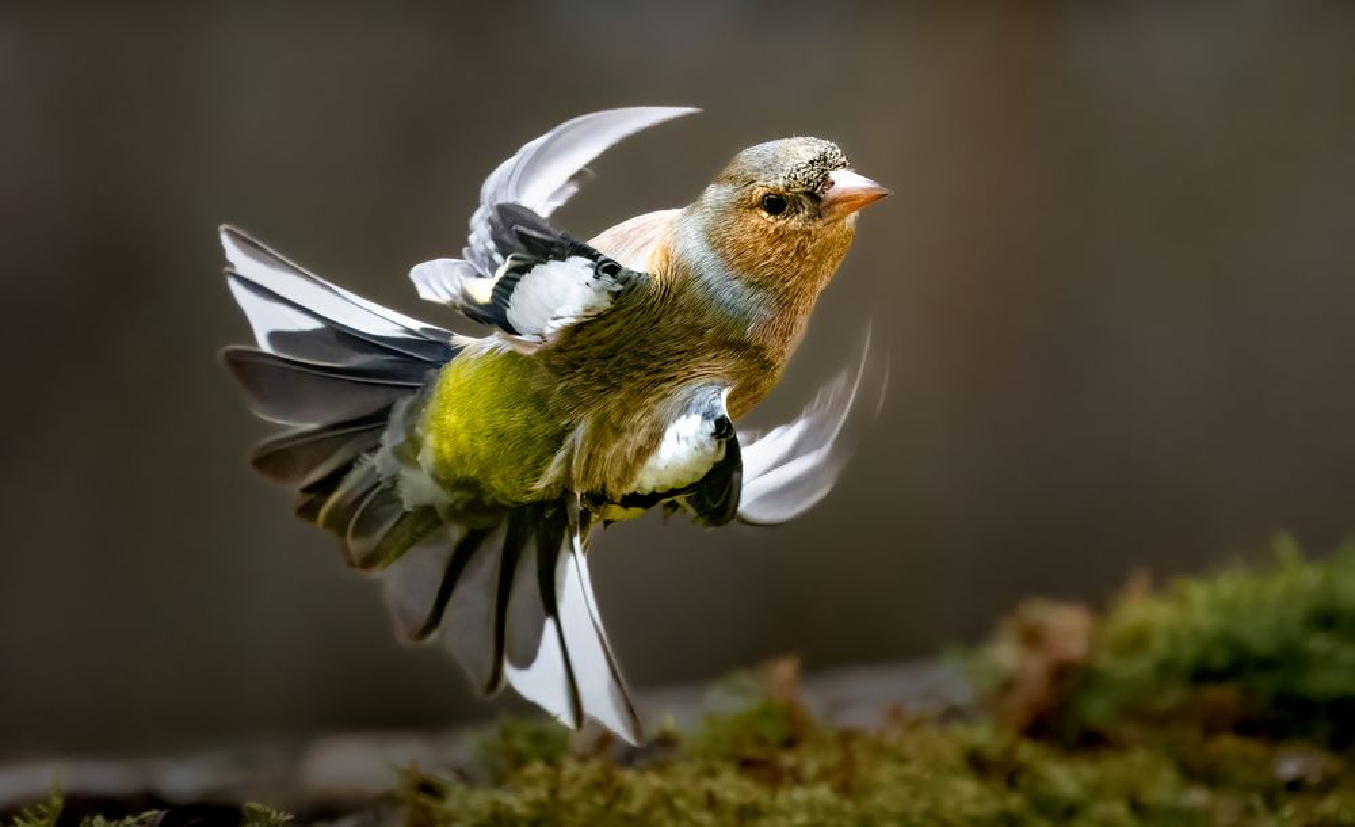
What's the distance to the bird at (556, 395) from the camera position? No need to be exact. Depth: 12 in.
